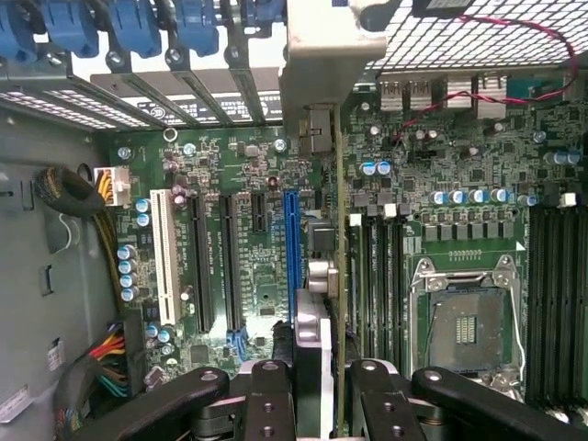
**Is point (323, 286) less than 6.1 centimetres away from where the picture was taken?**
No

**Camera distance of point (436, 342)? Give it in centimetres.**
The camera is 24.5 centimetres from point (436, 342).

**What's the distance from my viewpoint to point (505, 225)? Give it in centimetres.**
Looks like 23.3 centimetres.

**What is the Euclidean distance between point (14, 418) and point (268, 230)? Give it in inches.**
Roughly 6.1 inches.

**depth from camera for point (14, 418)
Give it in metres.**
Looks like 0.155 metres.

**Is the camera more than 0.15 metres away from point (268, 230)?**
Yes

